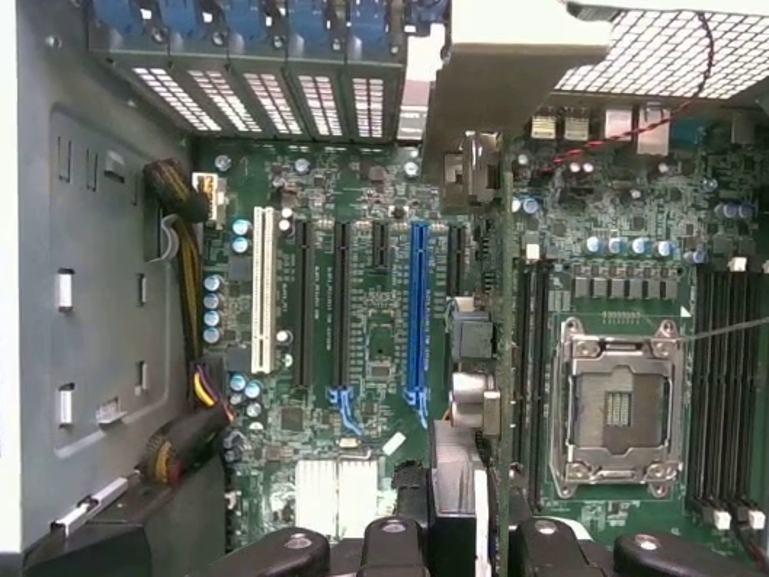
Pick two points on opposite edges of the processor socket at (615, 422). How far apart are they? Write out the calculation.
Physical size ≈ 8.4 cm
Edges: (615, 336), (615, 483)
Apparent size = 483 - 336 = 147 px
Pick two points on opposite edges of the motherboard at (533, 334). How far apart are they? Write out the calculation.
Physical size ≈ 31.7 cm
Edges: (204, 330), (767, 338)
Apparent size = √((767 - 204)² + (338 - 330)²) = 563 px
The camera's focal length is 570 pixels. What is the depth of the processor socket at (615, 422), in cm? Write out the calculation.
Distance = focal length · physical size / apparent size = 570 · 8.4 / 147 = 32.6 cm
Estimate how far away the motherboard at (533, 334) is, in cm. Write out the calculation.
Distance = focal length · physical size / apparent size = 570 · 31.7 / 563 = 32.1 cm
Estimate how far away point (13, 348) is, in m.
0.16
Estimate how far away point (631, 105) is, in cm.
29.0
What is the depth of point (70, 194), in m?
0.19
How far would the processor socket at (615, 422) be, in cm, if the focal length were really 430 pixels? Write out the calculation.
Distance = focal length · physical size / apparent size = 430 · 8.4 / 147 = 24.6 cm
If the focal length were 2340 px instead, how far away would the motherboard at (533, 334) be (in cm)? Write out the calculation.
Distance = focal length · physical size / apparent size = 2340 · 31.7 / 563 = 131.8 cm
